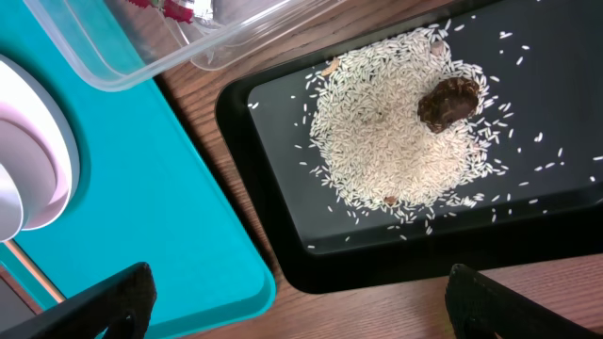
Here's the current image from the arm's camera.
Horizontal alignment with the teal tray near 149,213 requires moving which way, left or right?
For alignment with the teal tray near 149,213, the direction of travel is left.
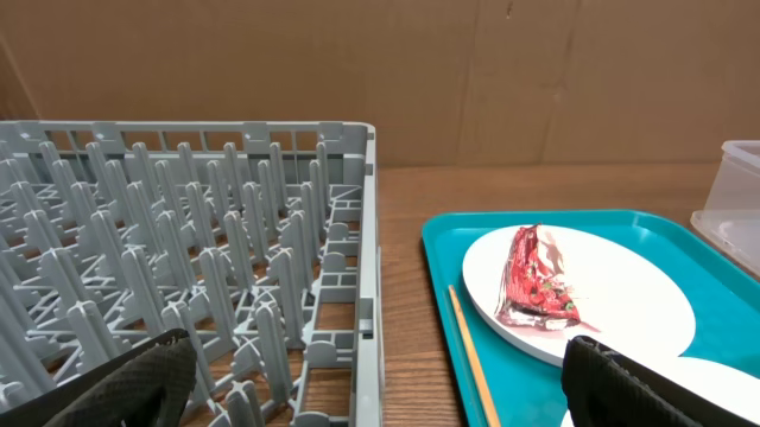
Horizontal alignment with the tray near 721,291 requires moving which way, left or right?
For alignment with the tray near 721,291, the direction of travel is right.
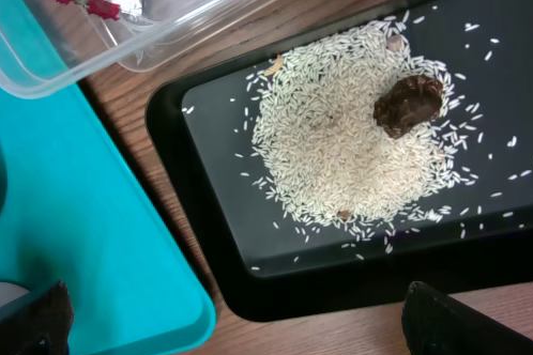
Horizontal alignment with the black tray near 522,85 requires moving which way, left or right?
For alignment with the black tray near 522,85, the direction of travel is right.
